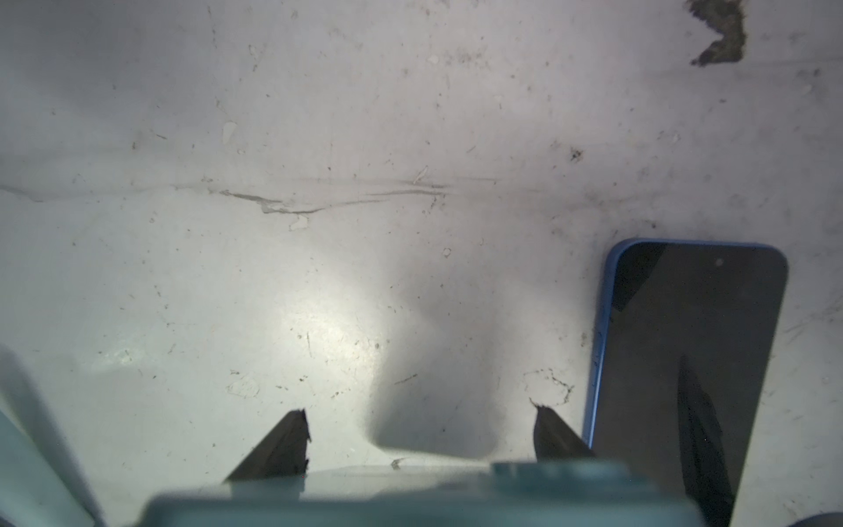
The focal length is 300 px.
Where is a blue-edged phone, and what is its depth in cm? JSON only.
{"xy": [689, 297], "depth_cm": 13.1}
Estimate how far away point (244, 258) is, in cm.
15.7
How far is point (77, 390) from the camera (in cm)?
17.8
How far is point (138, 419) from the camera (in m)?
0.177
